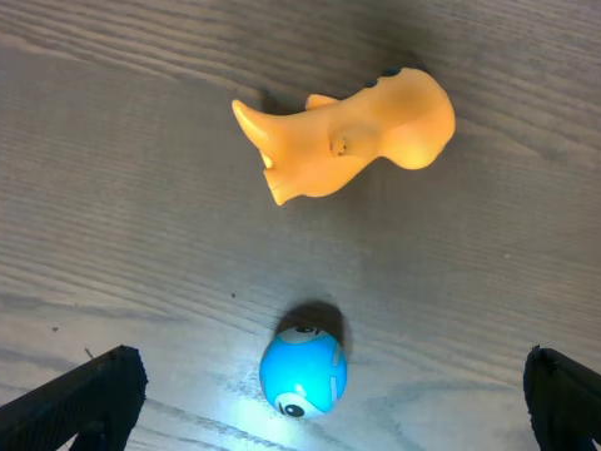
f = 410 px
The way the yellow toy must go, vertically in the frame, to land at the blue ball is down.
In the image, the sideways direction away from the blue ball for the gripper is right.
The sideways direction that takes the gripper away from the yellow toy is left.
